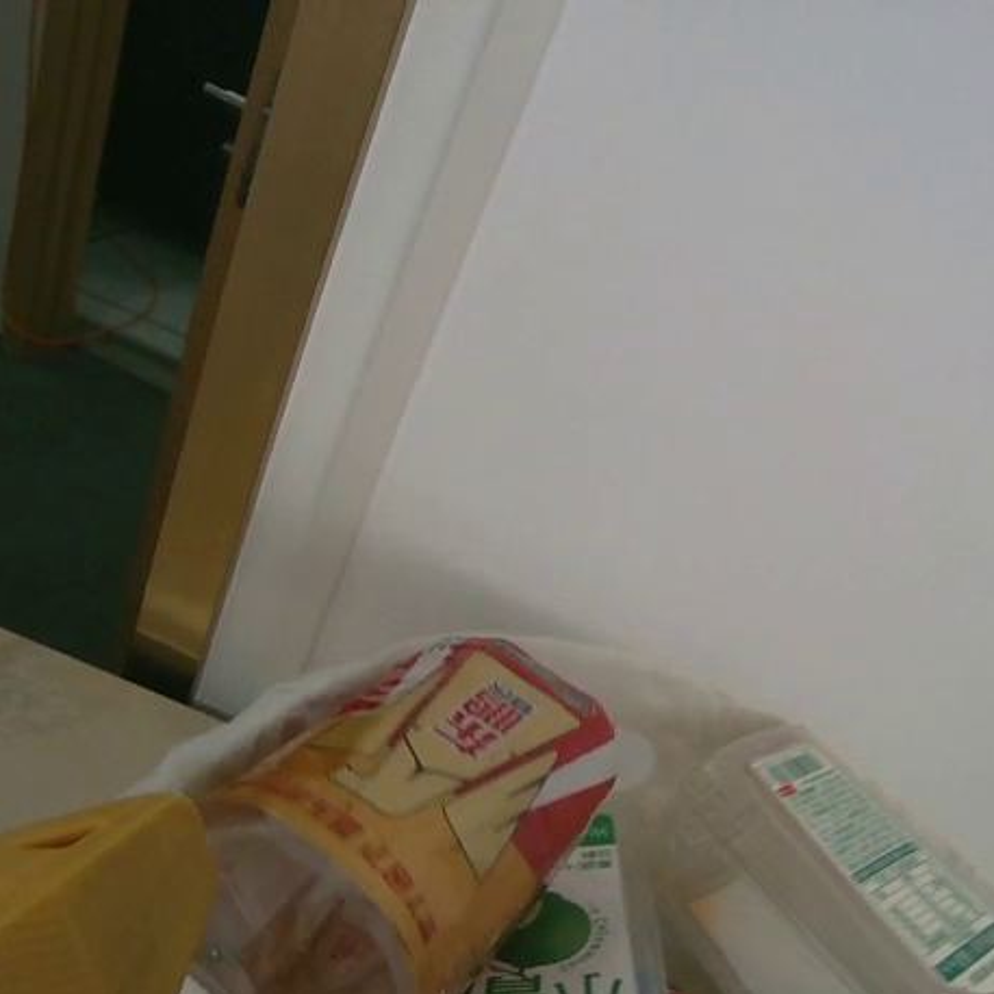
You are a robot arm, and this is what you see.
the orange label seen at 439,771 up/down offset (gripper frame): 4.8 cm down
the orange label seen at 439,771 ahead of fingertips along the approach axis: 5.9 cm
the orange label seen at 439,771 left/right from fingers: 3.6 cm to the left
